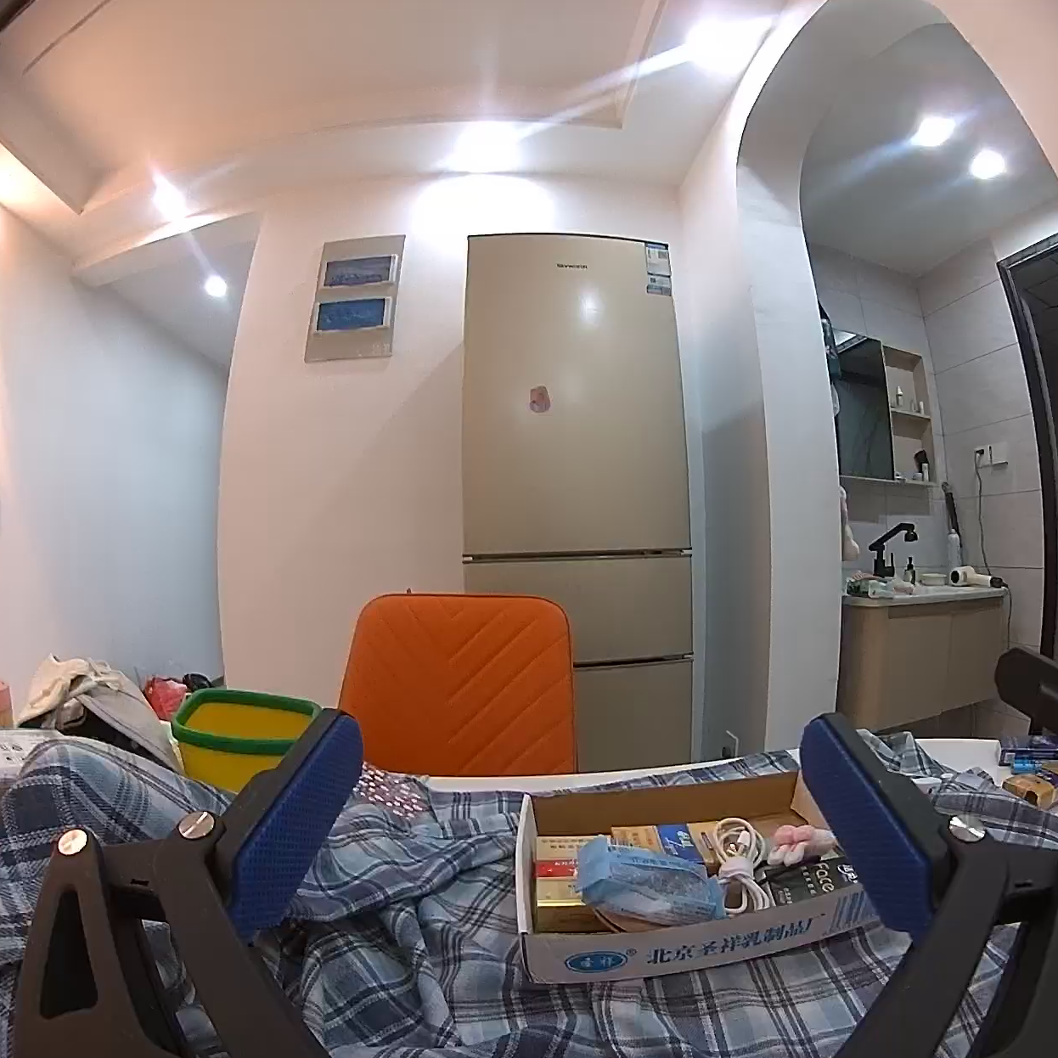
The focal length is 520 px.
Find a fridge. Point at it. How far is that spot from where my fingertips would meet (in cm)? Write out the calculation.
Where the fingertips would meet: at (577, 699), depth ≈ 13.1 cm
Fridge: at (572, 388), depth ≈ 115.0 cm
Forward = object depth − fingertip depth = 115.0 − 13.1 = 101.9 cm
Right of the fingertips ≈ -1.2 cm
Down from the fingertips ≈ -43.4 cm
Straight-line distance = √(forward² + right² + down²) = √(101.9² + (-1.2)² + (-43.4)²) = 110.8 cm
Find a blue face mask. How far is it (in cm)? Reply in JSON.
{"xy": [666, 890], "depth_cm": 23.7}
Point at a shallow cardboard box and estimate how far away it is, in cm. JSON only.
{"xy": [559, 959], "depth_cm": 20.8}
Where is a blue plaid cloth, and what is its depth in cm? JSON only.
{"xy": [393, 952], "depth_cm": 22.2}
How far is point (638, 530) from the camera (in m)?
1.174
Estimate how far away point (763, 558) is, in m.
1.347
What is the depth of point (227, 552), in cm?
149.6
